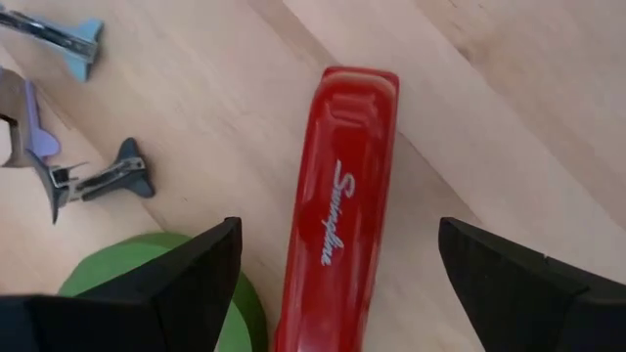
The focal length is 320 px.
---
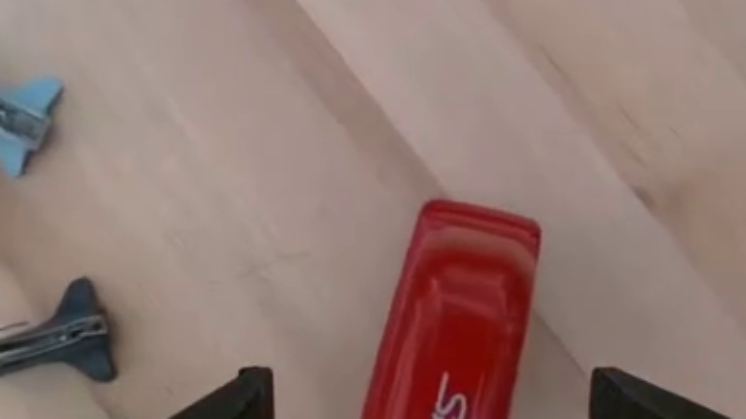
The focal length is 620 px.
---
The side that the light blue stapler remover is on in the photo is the left.
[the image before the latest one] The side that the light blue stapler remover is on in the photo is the left.
